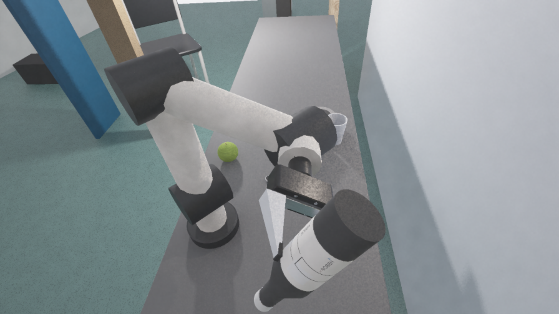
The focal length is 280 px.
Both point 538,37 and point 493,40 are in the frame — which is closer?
point 538,37

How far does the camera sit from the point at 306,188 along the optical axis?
0.415 meters

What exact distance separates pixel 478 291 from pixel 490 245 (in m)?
0.136

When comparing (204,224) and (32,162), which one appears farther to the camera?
(32,162)

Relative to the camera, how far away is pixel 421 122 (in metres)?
1.025

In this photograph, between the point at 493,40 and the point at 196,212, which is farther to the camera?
the point at 493,40

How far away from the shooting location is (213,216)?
64.9 cm

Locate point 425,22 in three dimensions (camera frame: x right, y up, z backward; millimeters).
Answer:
(528, 489, -1002)

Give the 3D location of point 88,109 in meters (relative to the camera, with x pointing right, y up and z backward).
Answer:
(-1.392, 0.349, -2.021)

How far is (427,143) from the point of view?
970 millimetres

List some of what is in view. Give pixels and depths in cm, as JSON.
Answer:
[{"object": "bottle", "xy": [323, 248], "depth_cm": 27.3}]

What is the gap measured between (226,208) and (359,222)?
52.2cm

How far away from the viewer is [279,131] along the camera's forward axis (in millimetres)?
486

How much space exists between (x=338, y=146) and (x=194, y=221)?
53.6 cm

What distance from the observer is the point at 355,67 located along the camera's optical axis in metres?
2.724

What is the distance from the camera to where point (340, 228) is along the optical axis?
10.01 inches

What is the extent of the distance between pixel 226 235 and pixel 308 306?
0.245 meters

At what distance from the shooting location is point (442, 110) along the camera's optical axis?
86.9 cm
